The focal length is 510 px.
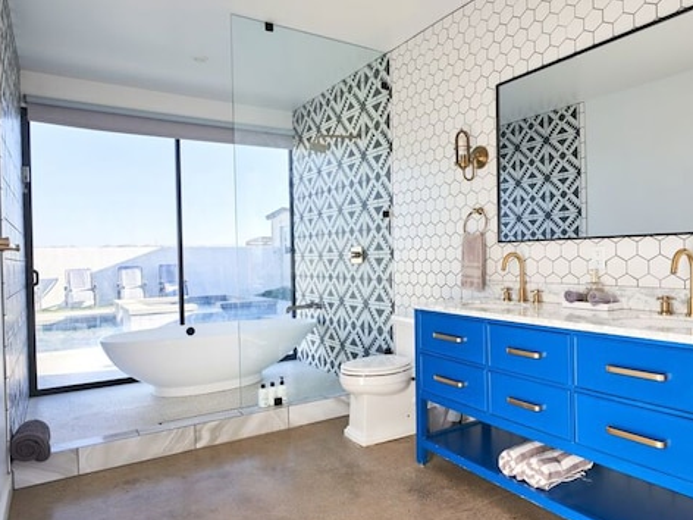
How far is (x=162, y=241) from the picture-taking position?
4.83 meters

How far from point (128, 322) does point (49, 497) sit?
2326 millimetres

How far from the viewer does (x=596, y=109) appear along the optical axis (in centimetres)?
239

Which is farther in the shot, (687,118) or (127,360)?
(127,360)

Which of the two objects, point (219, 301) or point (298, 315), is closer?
point (298, 315)

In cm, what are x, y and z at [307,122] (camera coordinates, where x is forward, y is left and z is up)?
(372, 28, 99)

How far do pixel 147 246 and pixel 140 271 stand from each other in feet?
0.78

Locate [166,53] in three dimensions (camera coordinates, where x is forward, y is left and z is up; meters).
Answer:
(3.86, 1.32, 1.53)

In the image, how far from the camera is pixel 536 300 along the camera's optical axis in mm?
2669

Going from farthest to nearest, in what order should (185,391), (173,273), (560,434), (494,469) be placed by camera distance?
(173,273) > (185,391) > (494,469) > (560,434)

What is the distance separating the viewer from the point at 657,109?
215 cm

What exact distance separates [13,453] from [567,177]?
10.1 ft

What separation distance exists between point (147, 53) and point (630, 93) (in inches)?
129

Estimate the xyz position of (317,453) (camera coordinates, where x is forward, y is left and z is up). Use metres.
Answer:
(2.96, 0.16, -1.12)

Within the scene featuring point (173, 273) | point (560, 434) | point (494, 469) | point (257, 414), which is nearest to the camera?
point (560, 434)

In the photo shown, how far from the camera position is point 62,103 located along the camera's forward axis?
4222mm

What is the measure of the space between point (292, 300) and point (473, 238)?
1.36m

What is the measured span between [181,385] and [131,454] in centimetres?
102

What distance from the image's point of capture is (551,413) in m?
2.00

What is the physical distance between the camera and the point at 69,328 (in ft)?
14.6

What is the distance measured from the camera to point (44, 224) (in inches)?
171

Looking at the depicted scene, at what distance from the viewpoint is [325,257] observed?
381cm
